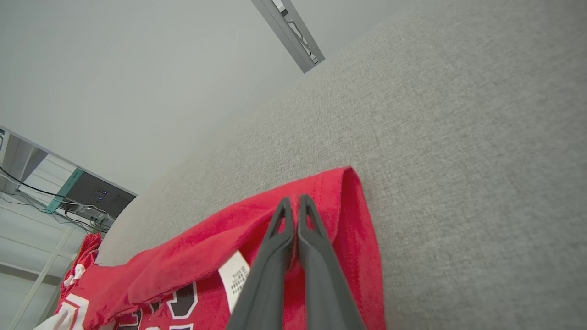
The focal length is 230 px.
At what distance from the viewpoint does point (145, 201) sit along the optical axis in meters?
0.468

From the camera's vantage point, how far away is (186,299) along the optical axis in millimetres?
177

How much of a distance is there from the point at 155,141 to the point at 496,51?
0.935m

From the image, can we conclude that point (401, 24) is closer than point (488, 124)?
No

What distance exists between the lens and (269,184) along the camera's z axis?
0.674 ft

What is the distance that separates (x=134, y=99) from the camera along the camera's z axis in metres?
0.697

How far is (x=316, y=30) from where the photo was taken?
0.545m

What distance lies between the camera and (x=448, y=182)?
116 millimetres

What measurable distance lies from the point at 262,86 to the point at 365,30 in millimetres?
299

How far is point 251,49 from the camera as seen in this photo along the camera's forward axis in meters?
0.576

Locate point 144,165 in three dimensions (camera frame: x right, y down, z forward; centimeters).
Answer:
(-61.0, -7.7, 92.7)

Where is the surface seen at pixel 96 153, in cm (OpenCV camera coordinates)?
(-78.2, -12.1, 88.8)

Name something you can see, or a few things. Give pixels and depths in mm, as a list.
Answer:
- garment (192, 266): 153 mm

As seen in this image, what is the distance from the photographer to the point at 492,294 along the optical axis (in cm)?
8.6

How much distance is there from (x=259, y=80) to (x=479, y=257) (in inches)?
25.81

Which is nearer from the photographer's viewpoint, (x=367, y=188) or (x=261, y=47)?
(x=367, y=188)

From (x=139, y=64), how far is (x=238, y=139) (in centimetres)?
52.1

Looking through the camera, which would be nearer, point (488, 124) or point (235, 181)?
point (488, 124)
